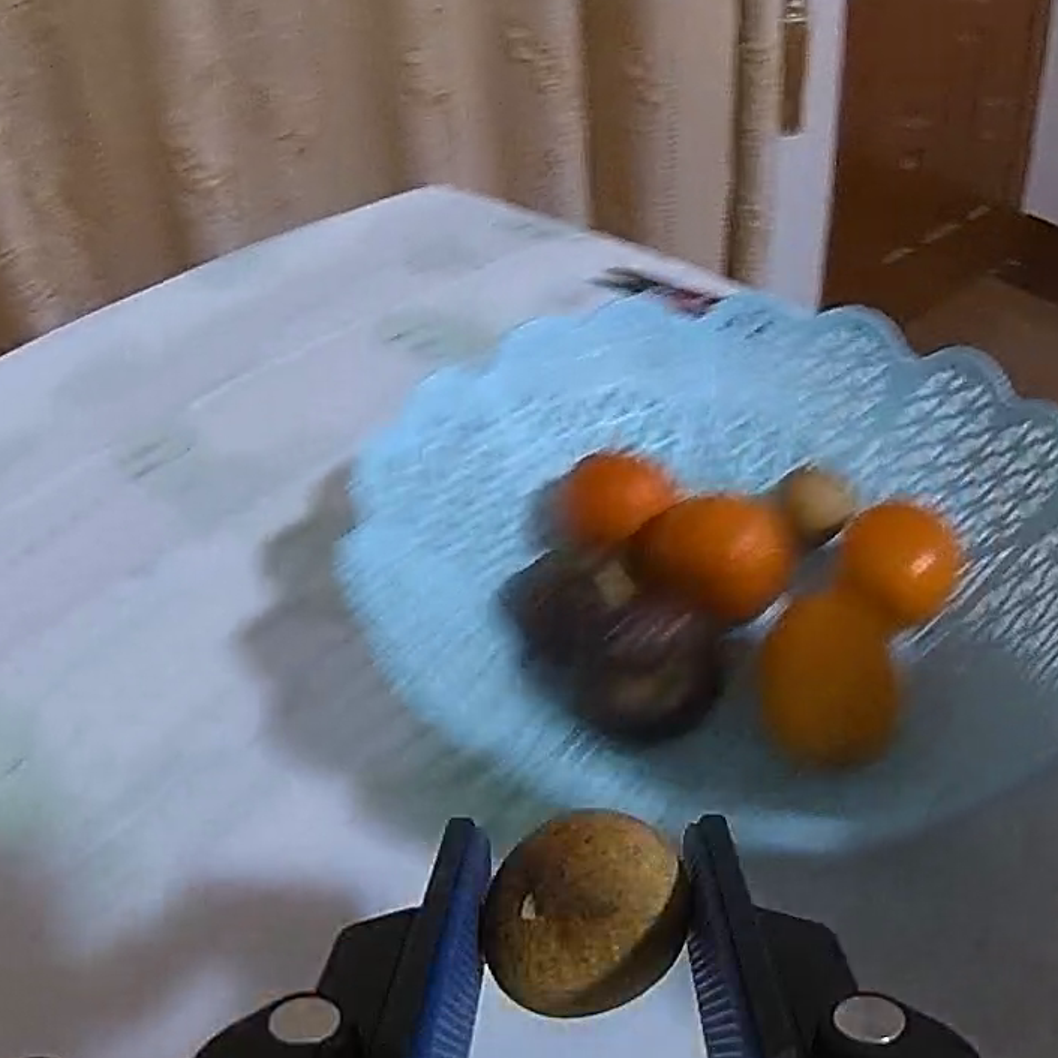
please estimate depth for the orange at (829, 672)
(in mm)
about 219 mm
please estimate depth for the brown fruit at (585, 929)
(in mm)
about 105 mm
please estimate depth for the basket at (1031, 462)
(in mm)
about 257 mm
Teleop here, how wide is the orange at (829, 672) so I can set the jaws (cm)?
about 3.5 cm
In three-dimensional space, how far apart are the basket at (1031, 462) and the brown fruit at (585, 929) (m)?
about 0.221 m
